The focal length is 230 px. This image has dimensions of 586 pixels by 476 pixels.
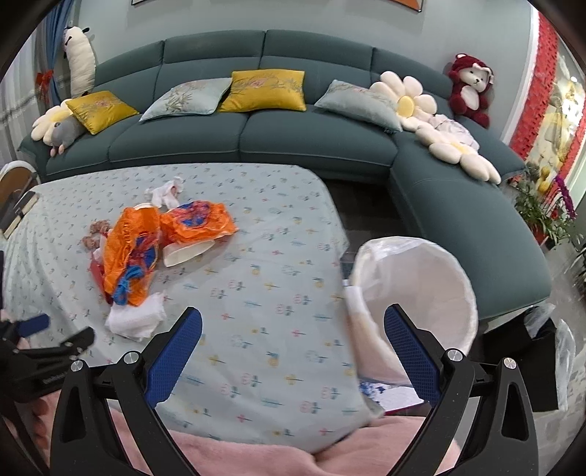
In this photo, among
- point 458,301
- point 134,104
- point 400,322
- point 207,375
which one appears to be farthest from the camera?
point 134,104

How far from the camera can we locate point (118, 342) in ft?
0.751

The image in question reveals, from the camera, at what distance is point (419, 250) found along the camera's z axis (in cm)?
38.2

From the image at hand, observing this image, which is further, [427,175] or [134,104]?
[134,104]

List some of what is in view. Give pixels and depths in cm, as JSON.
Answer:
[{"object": "plastic-lined bin", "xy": [421, 289], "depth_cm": 42.8}]

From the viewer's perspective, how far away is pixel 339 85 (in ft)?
3.350

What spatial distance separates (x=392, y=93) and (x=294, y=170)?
111.0cm

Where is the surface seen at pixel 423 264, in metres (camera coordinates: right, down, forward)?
(0.259, 0.037, 0.402)

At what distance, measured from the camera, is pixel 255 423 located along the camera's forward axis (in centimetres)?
20.0

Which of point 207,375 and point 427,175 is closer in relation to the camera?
point 207,375

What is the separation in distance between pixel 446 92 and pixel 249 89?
4.737 feet

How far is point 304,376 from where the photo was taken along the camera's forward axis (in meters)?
0.246

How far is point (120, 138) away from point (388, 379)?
134.4cm

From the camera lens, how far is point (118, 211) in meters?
0.395

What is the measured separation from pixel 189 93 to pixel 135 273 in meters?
1.033

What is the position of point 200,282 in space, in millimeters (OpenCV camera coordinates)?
(-140, 54, 316)

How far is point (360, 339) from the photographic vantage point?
271 mm

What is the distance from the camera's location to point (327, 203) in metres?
0.484
